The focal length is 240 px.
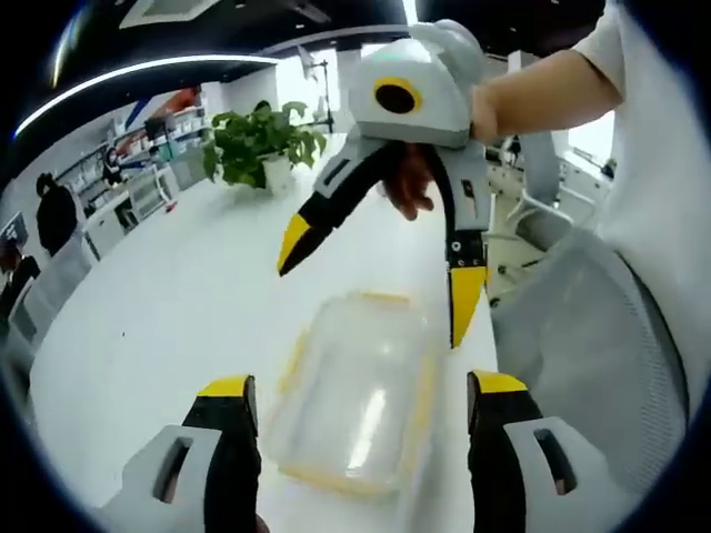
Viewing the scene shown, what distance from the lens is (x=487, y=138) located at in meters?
0.138

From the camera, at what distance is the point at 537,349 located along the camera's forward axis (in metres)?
0.201

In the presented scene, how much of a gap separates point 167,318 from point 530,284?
1.786 ft

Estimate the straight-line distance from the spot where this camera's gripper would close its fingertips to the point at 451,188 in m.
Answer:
0.116

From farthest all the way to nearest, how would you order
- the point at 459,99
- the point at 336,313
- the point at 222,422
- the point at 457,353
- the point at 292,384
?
the point at 336,313 > the point at 457,353 > the point at 292,384 > the point at 459,99 > the point at 222,422

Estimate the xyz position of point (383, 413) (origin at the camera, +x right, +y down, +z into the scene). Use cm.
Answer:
(2.2, 14.5, 20.1)

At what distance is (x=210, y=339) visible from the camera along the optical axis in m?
0.267

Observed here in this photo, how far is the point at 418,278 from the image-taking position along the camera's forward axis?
0.352 m

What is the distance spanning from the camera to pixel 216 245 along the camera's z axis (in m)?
0.450

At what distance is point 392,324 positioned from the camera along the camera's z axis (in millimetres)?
288

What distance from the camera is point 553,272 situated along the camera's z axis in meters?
0.205

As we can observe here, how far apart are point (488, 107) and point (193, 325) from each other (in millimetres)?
443

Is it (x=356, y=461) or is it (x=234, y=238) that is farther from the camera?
(x=234, y=238)

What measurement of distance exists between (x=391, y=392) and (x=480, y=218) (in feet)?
0.617

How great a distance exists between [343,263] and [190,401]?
31.0 centimetres

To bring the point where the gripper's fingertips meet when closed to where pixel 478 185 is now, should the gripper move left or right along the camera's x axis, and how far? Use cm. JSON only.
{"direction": "right", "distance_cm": 7.6}

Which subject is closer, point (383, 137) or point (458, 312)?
point (458, 312)

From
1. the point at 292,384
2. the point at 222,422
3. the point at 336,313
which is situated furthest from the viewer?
the point at 336,313

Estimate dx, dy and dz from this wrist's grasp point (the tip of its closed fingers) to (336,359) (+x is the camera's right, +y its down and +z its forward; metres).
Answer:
(-0.026, 0.054, 0.129)

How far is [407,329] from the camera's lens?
282 millimetres

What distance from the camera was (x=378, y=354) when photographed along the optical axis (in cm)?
25.6

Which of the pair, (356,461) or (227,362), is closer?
(356,461)

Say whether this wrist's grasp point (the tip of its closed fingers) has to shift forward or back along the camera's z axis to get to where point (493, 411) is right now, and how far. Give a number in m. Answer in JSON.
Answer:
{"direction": "back", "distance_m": 0.059}

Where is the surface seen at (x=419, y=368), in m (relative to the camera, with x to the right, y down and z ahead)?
(0.064, 0.111, 0.239)

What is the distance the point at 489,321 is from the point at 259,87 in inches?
261.38

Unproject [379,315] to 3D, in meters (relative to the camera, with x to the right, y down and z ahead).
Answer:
(0.023, 0.062, 0.299)

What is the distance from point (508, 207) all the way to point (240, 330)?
2.628 meters
